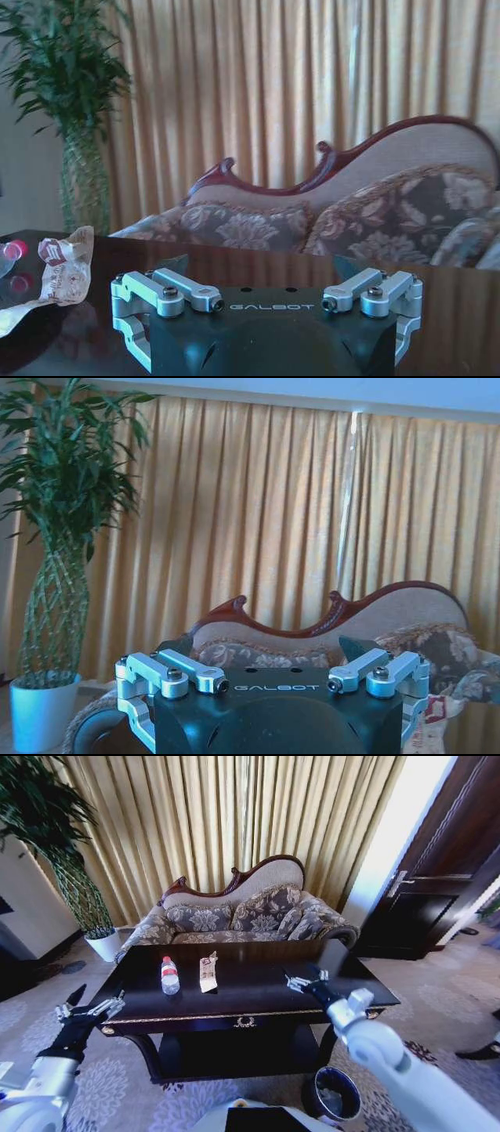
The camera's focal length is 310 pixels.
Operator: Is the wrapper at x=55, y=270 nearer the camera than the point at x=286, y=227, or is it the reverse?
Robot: The wrapper at x=55, y=270.
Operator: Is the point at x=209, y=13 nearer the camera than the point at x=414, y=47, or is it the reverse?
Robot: The point at x=414, y=47.
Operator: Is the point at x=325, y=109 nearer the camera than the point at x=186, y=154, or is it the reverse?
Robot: The point at x=325, y=109.
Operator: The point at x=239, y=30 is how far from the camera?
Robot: Around 2.22 metres.
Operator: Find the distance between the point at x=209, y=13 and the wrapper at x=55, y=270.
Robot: Around 2.32 metres.
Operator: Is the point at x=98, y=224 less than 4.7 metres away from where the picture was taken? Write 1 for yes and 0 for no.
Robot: 1
